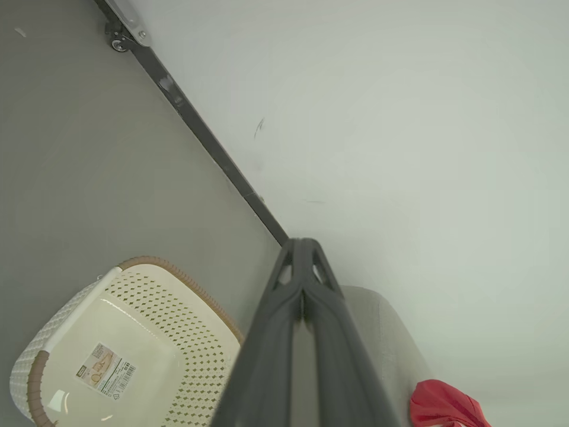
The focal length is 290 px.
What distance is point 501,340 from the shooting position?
1.100 m

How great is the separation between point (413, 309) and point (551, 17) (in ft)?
3.198

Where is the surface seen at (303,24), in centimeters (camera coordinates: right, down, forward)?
(4.0, -40.5, 60.2)

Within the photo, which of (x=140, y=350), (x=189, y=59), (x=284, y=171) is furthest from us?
(x=284, y=171)

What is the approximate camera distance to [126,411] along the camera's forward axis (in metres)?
0.490

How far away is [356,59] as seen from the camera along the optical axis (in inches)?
24.44

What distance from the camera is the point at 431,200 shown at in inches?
31.10

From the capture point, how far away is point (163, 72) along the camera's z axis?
2.375 ft

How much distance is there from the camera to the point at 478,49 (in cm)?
55.0

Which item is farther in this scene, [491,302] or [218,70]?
[491,302]

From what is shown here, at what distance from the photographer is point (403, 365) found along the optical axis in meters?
0.690

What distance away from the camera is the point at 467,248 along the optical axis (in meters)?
0.860

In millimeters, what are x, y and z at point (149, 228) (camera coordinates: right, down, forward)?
(-240, 26, 533)

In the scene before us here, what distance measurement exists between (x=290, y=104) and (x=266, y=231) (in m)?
0.395

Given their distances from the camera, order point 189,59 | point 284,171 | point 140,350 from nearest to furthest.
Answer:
point 140,350 < point 189,59 < point 284,171

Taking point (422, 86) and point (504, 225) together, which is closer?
point (422, 86)

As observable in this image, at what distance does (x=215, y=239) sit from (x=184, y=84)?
405mm

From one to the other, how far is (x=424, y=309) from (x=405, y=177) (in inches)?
23.74

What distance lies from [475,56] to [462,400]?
680mm

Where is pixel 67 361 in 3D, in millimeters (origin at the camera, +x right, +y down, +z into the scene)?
(-321, 219, 442)

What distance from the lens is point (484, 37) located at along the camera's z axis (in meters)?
0.535

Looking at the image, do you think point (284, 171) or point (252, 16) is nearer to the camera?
point (252, 16)

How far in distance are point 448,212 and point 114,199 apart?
811 millimetres
